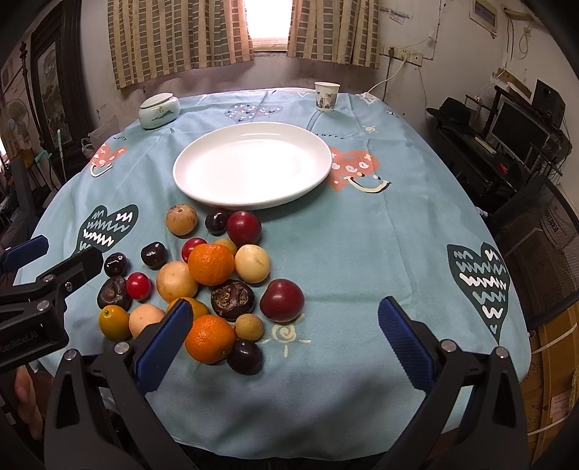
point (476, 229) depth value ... 27.2 cm
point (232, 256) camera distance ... 21.2 cm
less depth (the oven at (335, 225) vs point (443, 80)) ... not found
